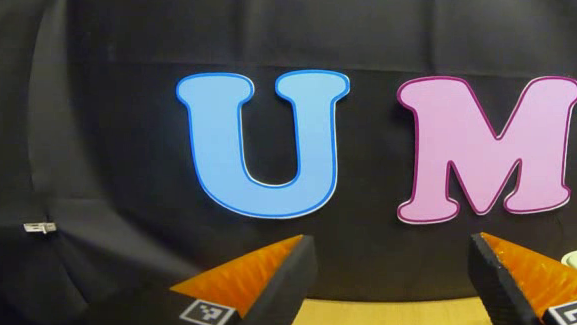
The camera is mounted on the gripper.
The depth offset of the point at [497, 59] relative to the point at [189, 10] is -12.8 cm.
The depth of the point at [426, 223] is 51.3 cm.
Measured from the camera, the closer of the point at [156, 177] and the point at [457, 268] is the point at [457, 268].
